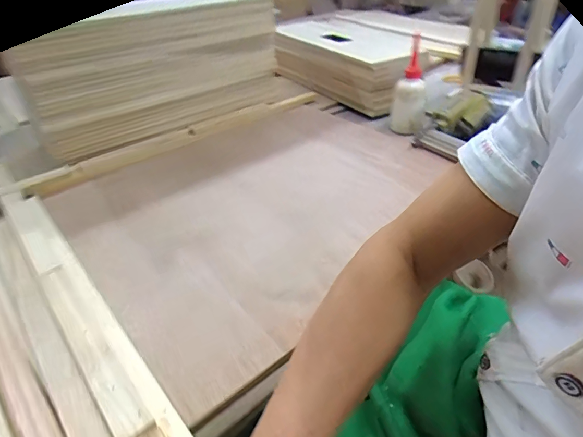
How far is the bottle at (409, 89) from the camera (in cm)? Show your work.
Edge pixels: (415, 32), (411, 135)
Actual size: about 19.1 cm
Size in pixels = sqrt((415 - 411)^2 + (135 - 32)^2) = 103 px
Focal length: about 390 px
Distance from the camera = focal length * actual size / size in pixels = 390 * 19.1 / 103 = 72.3 cm
